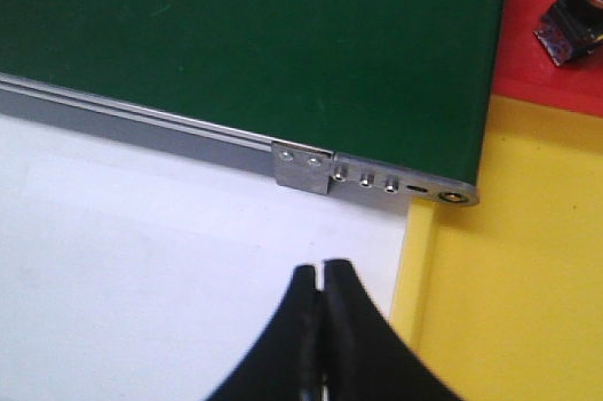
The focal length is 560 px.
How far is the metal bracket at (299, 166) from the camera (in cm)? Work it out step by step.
Physical size: about 3.3 cm
Opposite edges: (273, 161), (330, 174)
Size in the image = sqrt((330 - 273)^2 + (174 - 161)^2) = 58 px
Depth = focal length * physical size / size in the image = 560 * 3.3 / 58 = 31.9 cm
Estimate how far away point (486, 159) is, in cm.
36.5
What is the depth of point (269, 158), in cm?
36.4
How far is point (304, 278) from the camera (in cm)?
10.5
